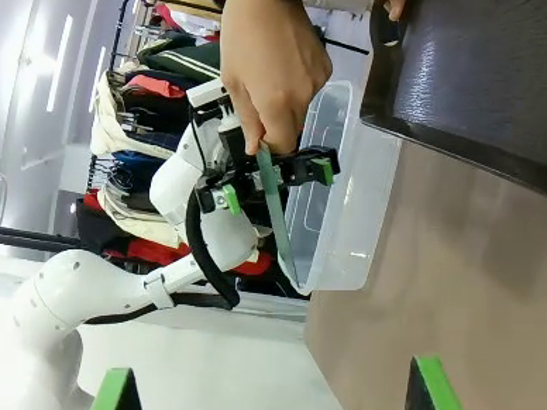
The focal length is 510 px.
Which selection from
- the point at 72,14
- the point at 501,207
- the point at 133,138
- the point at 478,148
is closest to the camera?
the point at 478,148

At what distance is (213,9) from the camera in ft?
11.569

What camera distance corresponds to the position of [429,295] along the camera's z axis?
1.972ft

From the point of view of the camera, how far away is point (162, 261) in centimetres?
206.8

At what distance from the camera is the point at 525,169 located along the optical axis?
1.082 ft

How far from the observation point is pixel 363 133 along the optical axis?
27.73 inches

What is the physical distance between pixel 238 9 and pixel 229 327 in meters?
1.735

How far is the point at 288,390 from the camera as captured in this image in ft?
6.657

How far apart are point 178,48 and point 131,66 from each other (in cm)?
23.0

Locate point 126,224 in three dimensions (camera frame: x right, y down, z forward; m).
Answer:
(-0.577, 0.075, 1.931)

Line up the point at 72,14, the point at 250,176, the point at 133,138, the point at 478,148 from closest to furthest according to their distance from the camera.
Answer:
the point at 478,148 < the point at 250,176 < the point at 133,138 < the point at 72,14

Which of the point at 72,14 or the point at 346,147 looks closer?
the point at 346,147

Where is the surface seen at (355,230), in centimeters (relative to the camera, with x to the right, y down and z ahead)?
(12.1, 3.7, 73.9)

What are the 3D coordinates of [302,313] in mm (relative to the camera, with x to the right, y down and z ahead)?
(138, 512, 2362)

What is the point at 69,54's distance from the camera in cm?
535.3

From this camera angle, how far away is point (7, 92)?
370.1 centimetres

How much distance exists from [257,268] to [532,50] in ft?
6.149

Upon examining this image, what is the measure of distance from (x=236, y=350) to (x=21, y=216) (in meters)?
3.530

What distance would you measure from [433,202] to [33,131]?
189.37 inches

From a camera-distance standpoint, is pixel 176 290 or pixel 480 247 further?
pixel 176 290

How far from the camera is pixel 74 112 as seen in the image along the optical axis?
19.683ft

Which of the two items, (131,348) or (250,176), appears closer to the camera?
(250,176)

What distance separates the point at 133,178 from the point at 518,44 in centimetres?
176.1
